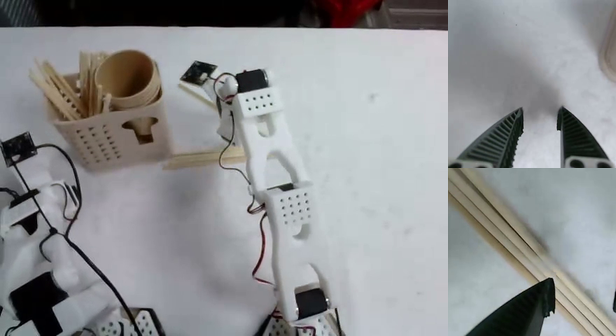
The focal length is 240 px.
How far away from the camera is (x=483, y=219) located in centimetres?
17.9

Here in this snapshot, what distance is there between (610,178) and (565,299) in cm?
10.4

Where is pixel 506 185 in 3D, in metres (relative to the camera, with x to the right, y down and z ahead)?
(-0.018, -0.047, 0.170)

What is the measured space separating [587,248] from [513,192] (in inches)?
2.81

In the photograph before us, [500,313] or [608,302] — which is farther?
[608,302]

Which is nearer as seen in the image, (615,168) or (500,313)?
(500,313)

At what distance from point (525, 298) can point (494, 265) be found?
8.5 centimetres

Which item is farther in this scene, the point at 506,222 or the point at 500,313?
the point at 506,222

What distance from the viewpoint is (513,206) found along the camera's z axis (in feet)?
0.574

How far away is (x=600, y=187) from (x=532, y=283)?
9.3cm

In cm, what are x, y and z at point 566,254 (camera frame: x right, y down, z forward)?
(2.8, 0.2, 18.8)

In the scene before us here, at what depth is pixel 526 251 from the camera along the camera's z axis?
0.615ft

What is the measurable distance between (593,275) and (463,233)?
107mm

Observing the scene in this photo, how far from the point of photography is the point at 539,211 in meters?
0.176

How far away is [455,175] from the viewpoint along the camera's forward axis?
16.8cm

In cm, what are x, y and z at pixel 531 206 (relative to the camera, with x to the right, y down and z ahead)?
(0.0, -3.3, 17.5)

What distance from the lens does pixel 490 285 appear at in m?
0.200

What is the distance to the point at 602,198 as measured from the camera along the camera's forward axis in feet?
0.560

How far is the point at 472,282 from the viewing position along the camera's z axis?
0.200m

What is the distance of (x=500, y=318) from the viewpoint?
0.101 m

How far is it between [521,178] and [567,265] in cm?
7.6
